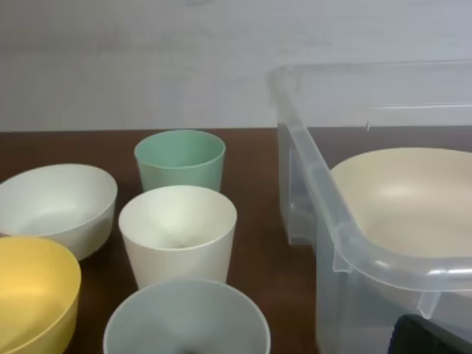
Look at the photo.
### In a selfie-style mirrored version of this photo, is the bowl near (2, 285) on the right side?
yes

### If the bowl near (2, 285) were pushed sideways toward the image's nearest edge, would it go left or right?
left

